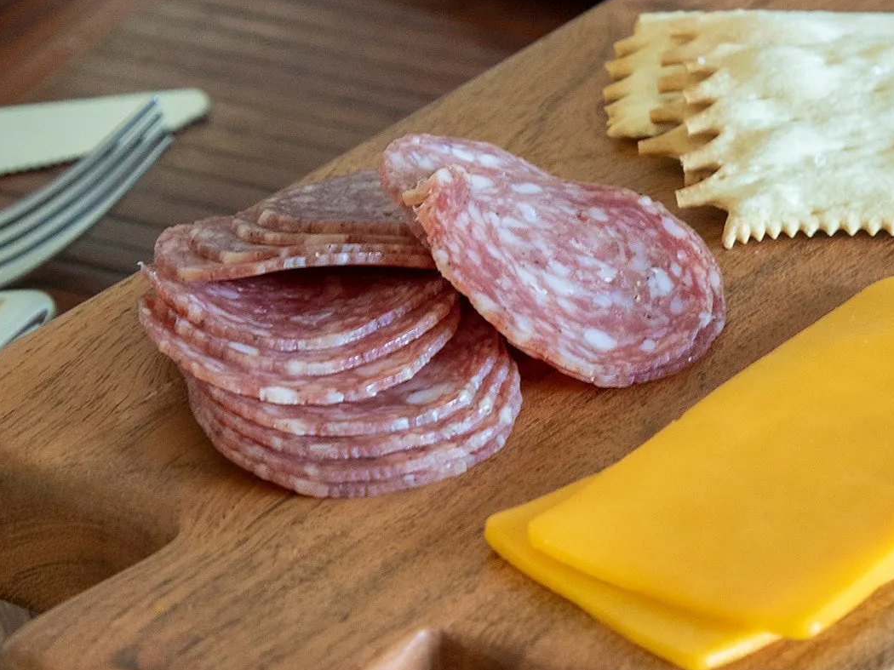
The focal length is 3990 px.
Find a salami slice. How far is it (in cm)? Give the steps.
Position in the image: (346, 470)
Opposite edges: (213, 446), (498, 453)
Apparent span = sqrt((498 - 213)^2 + (453 - 446)^2) = 285 px
True span: about 4.0 cm
Depth = focal length * true span / apparent span = 3990 * 4.0 / 285 = 56.0 cm
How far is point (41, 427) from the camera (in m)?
0.573
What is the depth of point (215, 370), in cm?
55.5
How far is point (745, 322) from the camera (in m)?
0.589
